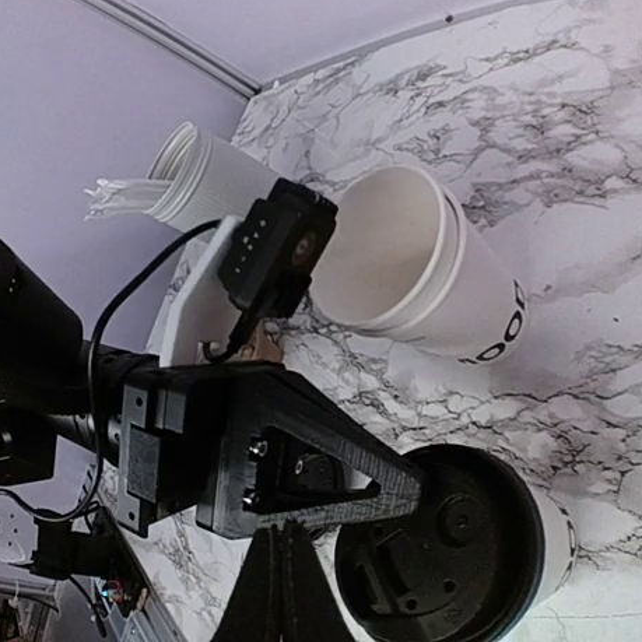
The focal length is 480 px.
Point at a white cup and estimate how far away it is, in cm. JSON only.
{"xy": [378, 256], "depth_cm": 27.3}
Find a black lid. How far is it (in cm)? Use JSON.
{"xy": [446, 572], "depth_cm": 14.3}
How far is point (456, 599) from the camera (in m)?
0.134
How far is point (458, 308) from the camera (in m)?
0.221
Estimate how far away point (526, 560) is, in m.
0.132
